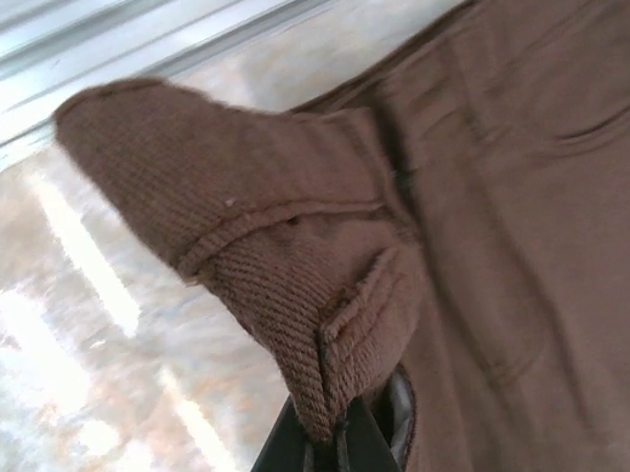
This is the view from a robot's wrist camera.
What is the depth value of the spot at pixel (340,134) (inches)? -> 7.8 in.
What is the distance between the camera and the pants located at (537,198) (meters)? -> 0.240 m.
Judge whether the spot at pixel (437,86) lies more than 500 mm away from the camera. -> Nope.
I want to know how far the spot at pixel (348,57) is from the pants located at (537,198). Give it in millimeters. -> 117 mm.
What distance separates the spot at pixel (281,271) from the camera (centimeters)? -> 9.5 cm.
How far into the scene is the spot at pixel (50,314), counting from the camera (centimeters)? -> 20.1 cm.
